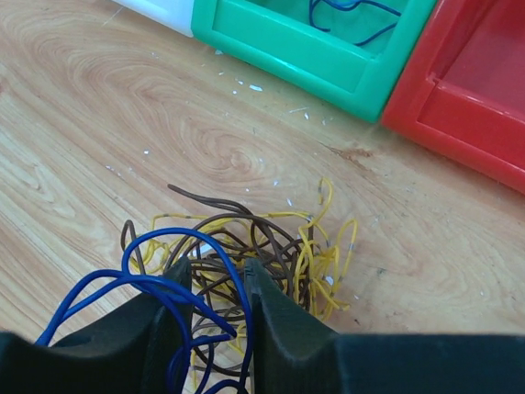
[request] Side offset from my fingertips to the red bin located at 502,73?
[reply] Something like 15.1 cm right.
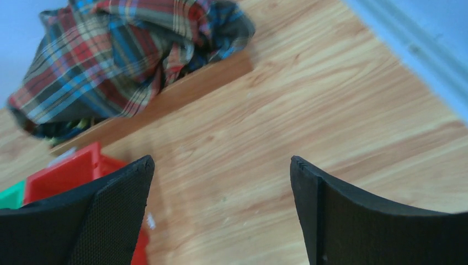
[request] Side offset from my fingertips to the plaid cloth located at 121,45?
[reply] Something like 12.3 cm left.
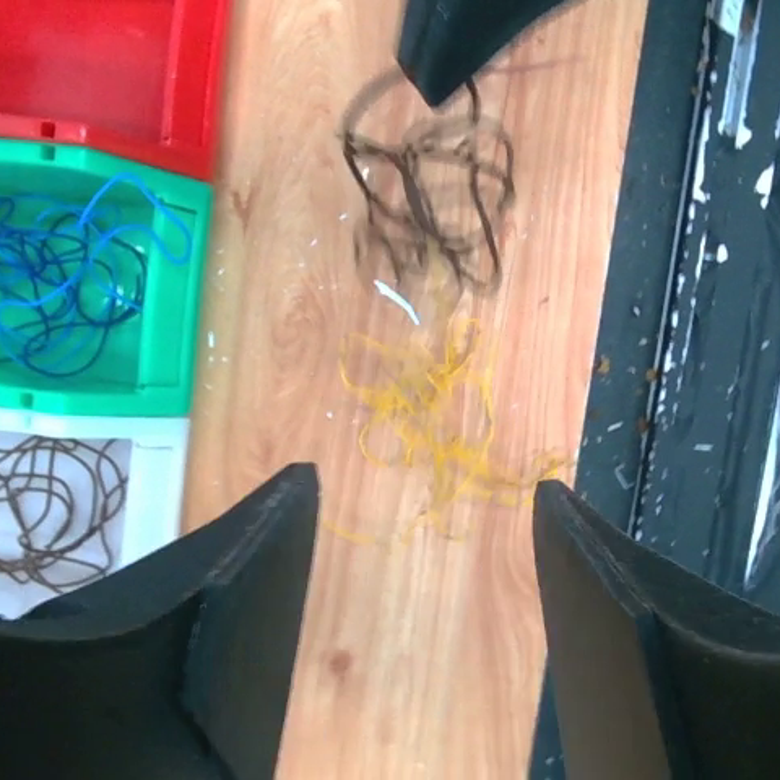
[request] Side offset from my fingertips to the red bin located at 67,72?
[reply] Something like 20.5 cm left.
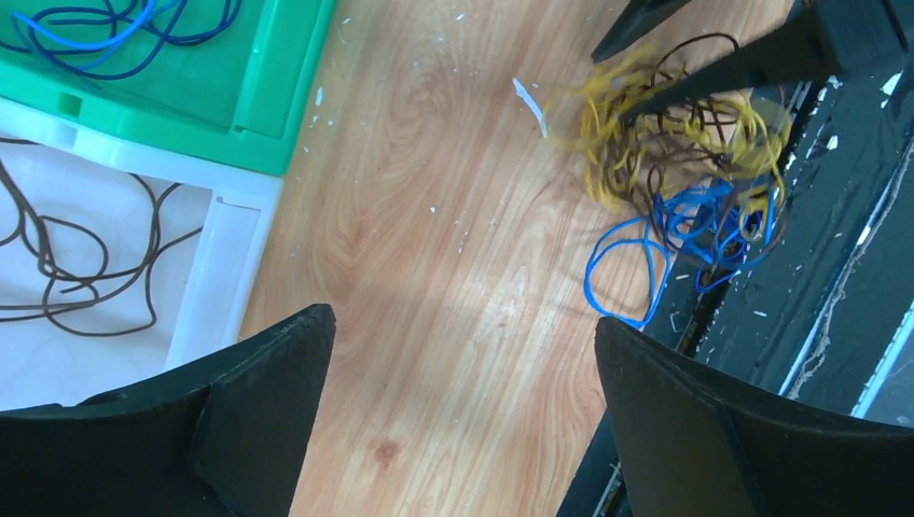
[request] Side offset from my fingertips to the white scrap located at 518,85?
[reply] Something like 2.6 cm right.
